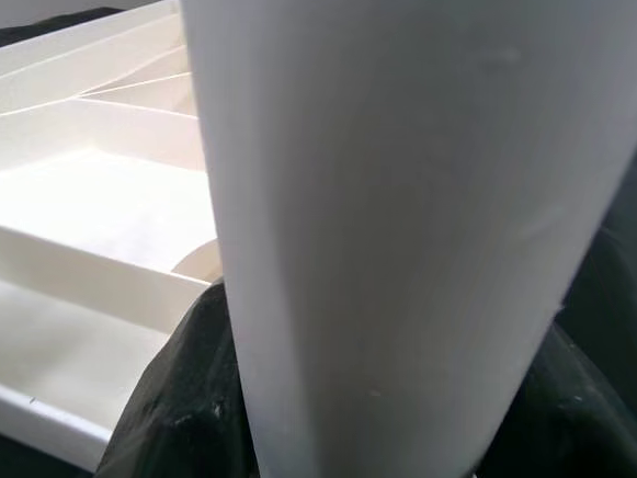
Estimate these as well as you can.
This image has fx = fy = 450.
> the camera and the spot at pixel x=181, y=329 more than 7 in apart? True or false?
False
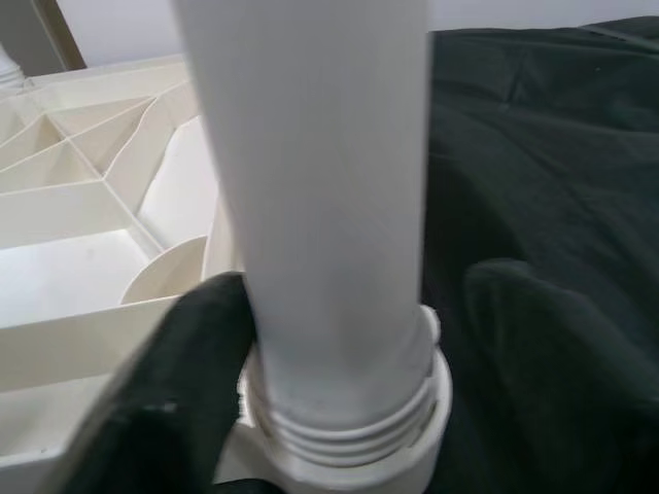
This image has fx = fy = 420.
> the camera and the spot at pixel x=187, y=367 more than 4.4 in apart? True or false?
False
